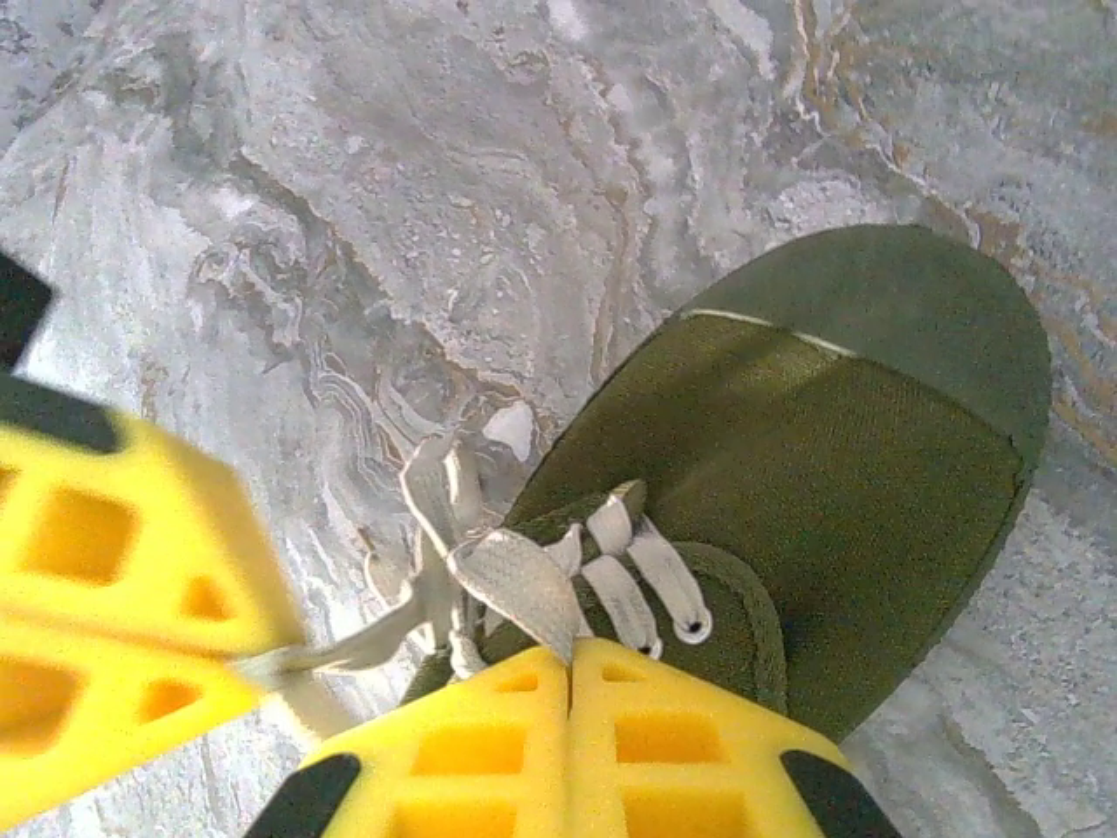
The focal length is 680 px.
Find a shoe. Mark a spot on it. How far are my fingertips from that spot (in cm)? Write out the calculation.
Where the fingertips would meet: pixel (568, 677), depth ≈ 9.3 cm
Shoe: pixel (774, 507), depth ≈ 14.6 cm
Forward = object depth − fingertip depth = 14.6 − 9.3 = 5.3 cm
Right of the fingertips ≈ 4.5 cm
Down from the fingertips ≈ -1.7 cm
Distance = √(forward² + right² + down²) = √(5.3² + 4.5² + (-1.7)²) = 7.2 cm
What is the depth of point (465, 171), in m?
0.284
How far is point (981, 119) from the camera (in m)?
0.196
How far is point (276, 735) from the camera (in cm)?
24.1
